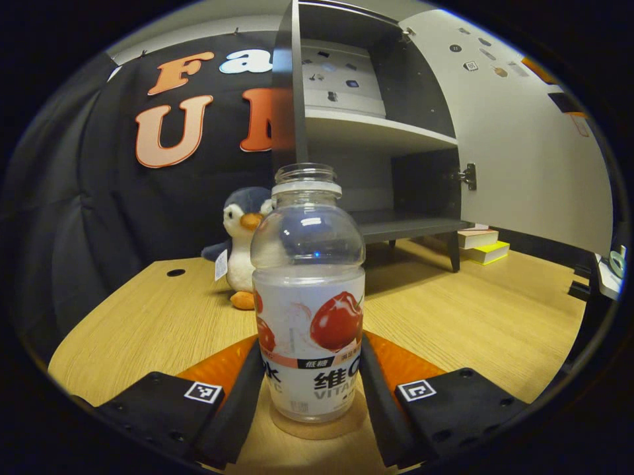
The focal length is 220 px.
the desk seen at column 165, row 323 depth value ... 26 cm
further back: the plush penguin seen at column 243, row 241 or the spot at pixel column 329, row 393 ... the plush penguin seen at column 243, row 241
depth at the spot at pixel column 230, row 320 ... 30 cm
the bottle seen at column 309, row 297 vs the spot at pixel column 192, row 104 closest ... the bottle seen at column 309, row 297
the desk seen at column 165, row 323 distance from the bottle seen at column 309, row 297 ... 34 cm
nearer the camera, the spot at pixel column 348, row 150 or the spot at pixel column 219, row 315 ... the spot at pixel column 219, row 315
